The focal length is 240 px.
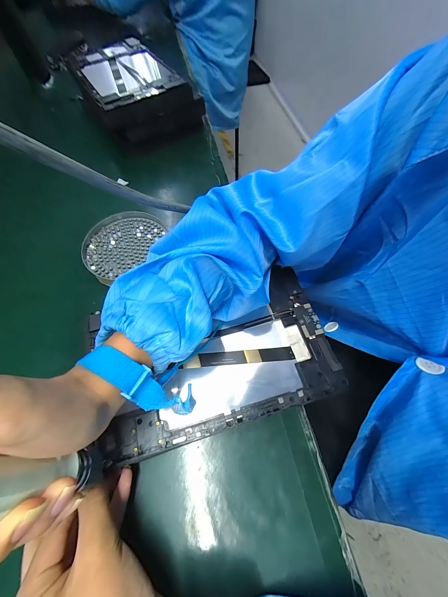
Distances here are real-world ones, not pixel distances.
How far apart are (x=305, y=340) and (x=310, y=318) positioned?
0.026 metres

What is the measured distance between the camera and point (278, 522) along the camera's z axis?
0.204m

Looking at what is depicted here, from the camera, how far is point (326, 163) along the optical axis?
201 millimetres

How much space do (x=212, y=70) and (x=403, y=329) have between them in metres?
1.107

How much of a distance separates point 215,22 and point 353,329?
1105 mm

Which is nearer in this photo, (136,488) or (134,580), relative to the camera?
(134,580)

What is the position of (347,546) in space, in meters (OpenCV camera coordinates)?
(0.103, 0.207, 0.197)

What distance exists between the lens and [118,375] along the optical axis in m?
0.155

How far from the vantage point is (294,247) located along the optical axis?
21.8 cm

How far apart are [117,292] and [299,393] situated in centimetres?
19.8

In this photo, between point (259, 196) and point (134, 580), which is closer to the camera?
point (134, 580)

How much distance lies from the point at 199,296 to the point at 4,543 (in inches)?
6.37

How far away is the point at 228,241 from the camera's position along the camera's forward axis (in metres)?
0.192

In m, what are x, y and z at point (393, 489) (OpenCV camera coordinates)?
(0.184, 0.207, 0.257)

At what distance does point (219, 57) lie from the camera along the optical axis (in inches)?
33.49

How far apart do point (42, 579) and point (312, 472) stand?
20.7 cm

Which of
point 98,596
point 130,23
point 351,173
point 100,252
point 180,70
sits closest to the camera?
point 98,596

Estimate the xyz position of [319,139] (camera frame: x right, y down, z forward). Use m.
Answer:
(0.087, -0.144, 0.215)

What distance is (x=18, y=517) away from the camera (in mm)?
109

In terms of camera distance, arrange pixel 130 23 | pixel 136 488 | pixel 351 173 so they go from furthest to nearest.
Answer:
pixel 130 23, pixel 136 488, pixel 351 173

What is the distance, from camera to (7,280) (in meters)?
0.313

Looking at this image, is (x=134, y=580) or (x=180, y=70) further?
(x=180, y=70)

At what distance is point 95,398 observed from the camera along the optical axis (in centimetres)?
14.0
